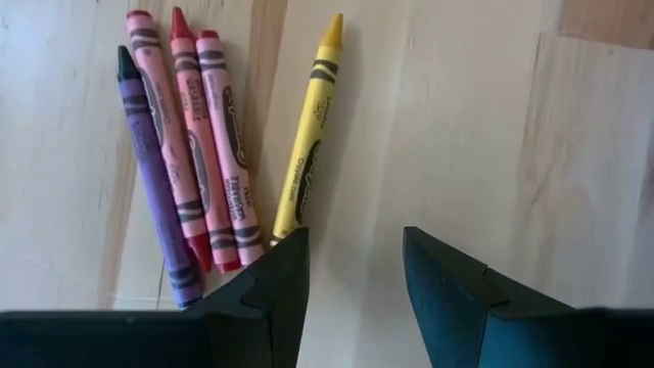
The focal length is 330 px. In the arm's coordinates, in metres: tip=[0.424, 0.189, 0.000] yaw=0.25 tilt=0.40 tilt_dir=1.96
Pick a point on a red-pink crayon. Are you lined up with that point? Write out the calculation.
Red-pink crayon: at (144, 36)
Where the gripper would land: (359, 242)
Offset right in the picture ≈ -0.073 m
Offset up in the picture ≈ 0.070 m
Picture right, in the arm's axes = (cos(yaw), sin(yaw)) = (cos(0.25), sin(0.25)) = (0.969, 0.247)
Picture up, in the arm's axes = (-sin(yaw), cos(yaw)) = (-0.247, 0.969)
Move = offset right * picture right + offset up * picture up = -0.073 * (0.969, 0.247) + 0.070 * (-0.247, 0.969) = (-0.088, 0.050) m
New position = tip + move = (0.424, 0.189) + (-0.088, 0.050) = (0.336, 0.239) m
Distance to move = sqrt((-0.088)^2 + 0.050^2) = 0.101 m
Lined up (within 0.02 m)? 0.101 >= 0.02, so no
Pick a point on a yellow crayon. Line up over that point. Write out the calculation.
Yellow crayon: at (325, 64)
Where the gripper would land: (359, 242)
Offset right in the picture ≈ -0.012 m
Offset up in the picture ≈ 0.059 m
Picture right, in the arm's axes = (cos(yaw), sin(yaw)) = (cos(0.25), sin(0.25)) = (0.969, 0.247)
Picture up, in the arm's axes = (-sin(yaw), cos(yaw)) = (-0.247, 0.969)
Move = offset right * picture right + offset up * picture up = -0.012 * (0.969, 0.247) + 0.059 * (-0.247, 0.969) = (-0.026, 0.054) m
New position = tip + move = (0.424, 0.189) + (-0.026, 0.054) = (0.398, 0.243) m
Distance to move = sqrt((-0.026)^2 + 0.054^2) = 0.060 m
Lined up already (within 0.02 m)? 0.060 >= 0.02, so no
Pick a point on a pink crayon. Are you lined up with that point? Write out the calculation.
Pink crayon: at (209, 45)
Where the gripper would land: (359, 242)
Offset right in the picture ≈ -0.050 m
Offset up in the picture ≈ 0.066 m
Picture right, in the arm's axes = (cos(yaw), sin(yaw)) = (cos(0.25), sin(0.25)) = (0.969, 0.247)
Picture up, in the arm's axes = (-sin(yaw), cos(yaw)) = (-0.247, 0.969)
Move = offset right * picture right + offset up * picture up = -0.050 * (0.969, 0.247) + 0.066 * (-0.247, 0.969) = (-0.065, 0.052) m
New position = tip + move = (0.424, 0.189) + (-0.065, 0.052) = (0.359, 0.241) m
Distance to move = sqrt((-0.065)^2 + 0.052^2) = 0.083 m
Lined up (within 0.02 m)? 0.083 >= 0.02, so no
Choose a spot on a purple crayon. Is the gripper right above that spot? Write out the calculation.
Purple crayon: at (185, 275)
Where the gripper would land: (359, 242)
Offset right in the picture ≈ -0.058 m
Offset up in the picture ≈ -0.010 m
Picture right, in the arm's axes = (cos(yaw), sin(yaw)) = (cos(0.25), sin(0.25)) = (0.969, 0.247)
Picture up, in the arm's axes = (-sin(yaw), cos(yaw)) = (-0.247, 0.969)
Move = offset right * picture right + offset up * picture up = -0.058 * (0.969, 0.247) + (-0.010) * (-0.247, 0.969) = (-0.054, -0.024) m
New position = tip + move = (0.424, 0.189) + (-0.054, -0.024) = (0.370, 0.165) m
Distance to move = sqrt((-0.054)^2 + (-0.024)^2) = 0.059 m
Lined up (within 0.02 m)? 0.059 >= 0.02, so no
